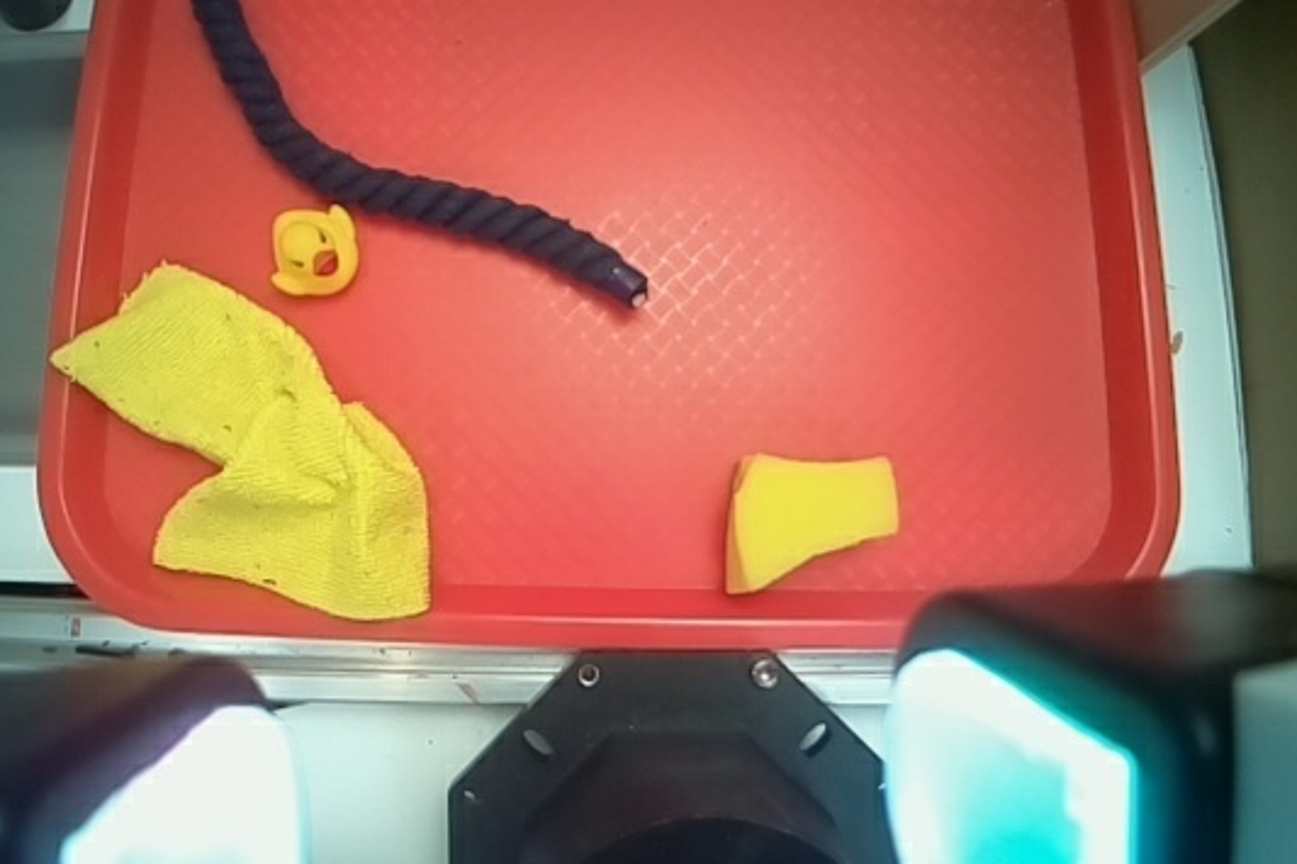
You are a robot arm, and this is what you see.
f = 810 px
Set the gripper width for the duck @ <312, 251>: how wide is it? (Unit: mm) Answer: Measured across, the duck @ <312, 251> comes to 30 millimeters.
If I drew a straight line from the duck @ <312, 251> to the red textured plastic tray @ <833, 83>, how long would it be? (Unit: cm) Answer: The direct distance between the duck @ <312, 251> and the red textured plastic tray @ <833, 83> works out to 20.6 centimeters.
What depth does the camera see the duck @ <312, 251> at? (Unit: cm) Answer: Along the camera's viewing axis, the duck @ <312, 251> is 28.1 centimeters out.
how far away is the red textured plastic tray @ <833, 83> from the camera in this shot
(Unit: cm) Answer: Seen from the camera, the red textured plastic tray @ <833, 83> lies at a depth of 30.7 centimeters.
